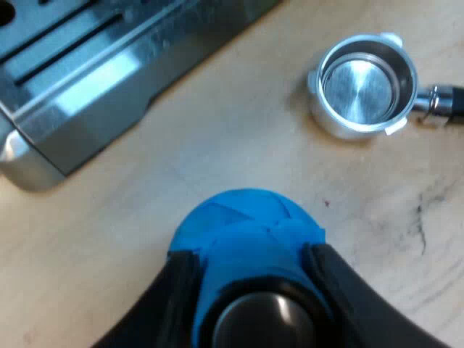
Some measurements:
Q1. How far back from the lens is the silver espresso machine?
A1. 22.4 centimeters

